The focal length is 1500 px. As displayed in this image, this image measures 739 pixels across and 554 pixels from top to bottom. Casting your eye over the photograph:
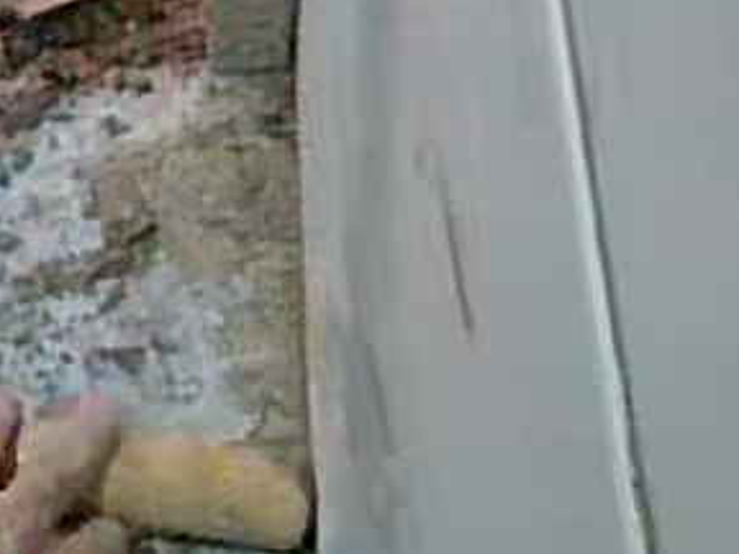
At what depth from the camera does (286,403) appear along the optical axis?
0.61 m

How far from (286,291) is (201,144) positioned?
8.0 cm

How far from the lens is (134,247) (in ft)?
2.06

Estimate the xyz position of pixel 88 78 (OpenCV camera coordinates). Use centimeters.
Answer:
(-12.7, -9.0, 66.8)

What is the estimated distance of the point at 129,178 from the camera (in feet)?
2.13

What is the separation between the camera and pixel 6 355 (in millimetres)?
605

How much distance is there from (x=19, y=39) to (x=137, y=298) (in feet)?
0.47

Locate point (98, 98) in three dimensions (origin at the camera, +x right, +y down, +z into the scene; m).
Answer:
(-0.122, -0.080, 0.666)

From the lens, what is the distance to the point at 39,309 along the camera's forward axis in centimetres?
61.4

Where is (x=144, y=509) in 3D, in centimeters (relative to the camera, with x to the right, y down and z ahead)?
(-8.2, 8.5, 54.1)

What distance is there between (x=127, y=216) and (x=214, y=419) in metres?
0.10

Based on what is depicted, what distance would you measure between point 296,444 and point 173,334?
6.9 cm

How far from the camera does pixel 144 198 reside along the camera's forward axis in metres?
0.64

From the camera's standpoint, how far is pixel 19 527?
49.9 cm

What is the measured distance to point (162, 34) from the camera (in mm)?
685

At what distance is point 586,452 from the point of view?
0.59 m

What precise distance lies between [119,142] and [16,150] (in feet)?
0.15
